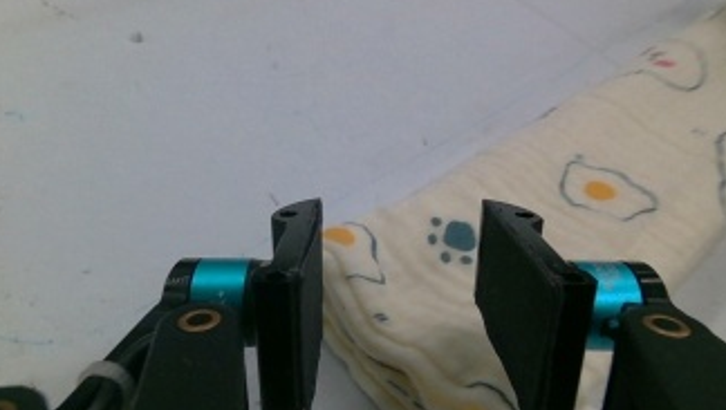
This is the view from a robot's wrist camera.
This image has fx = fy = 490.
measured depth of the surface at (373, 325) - 115 mm
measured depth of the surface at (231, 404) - 53 mm
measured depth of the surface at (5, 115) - 169 mm
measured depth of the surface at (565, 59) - 248 mm
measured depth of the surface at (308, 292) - 78 mm
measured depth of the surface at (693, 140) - 183 mm
